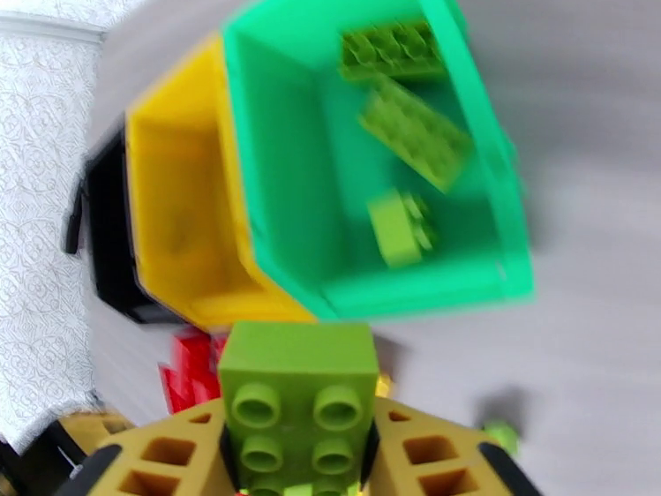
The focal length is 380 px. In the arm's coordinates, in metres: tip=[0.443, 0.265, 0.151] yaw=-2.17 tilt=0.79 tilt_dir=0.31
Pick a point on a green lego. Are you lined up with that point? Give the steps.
Green lego: at (297, 392)
Spot straight below the gripper: (314, 416)
Offset right in the picture ≈ 0.011 m (as if seen from straight overhead; perspective puts the point's pixel left of the landing spot)
Offset up in the picture ≈ 0.019 m
Picture right, in the arm's axes = (cos(yaw), sin(yaw)) = (cos(-2.17), sin(-2.17)) = (-0.564, -0.826)
Picture up, in the arm's axes = (-sin(yaw), cos(yaw)) = (0.826, -0.564)
Move = offset right · picture right + offset up · picture up = 0.011 · (-0.564, -0.826) + 0.019 · (0.826, -0.564) = (0.009, -0.020) m
New position = tip + move = (0.443, 0.265) + (0.009, -0.020) = (0.452, 0.245) m
Length of the move = √(0.009² + (-0.020)²) = 0.022 m
Lined up (within 0.02 m)? 0.022 ≥ 0.02, so no
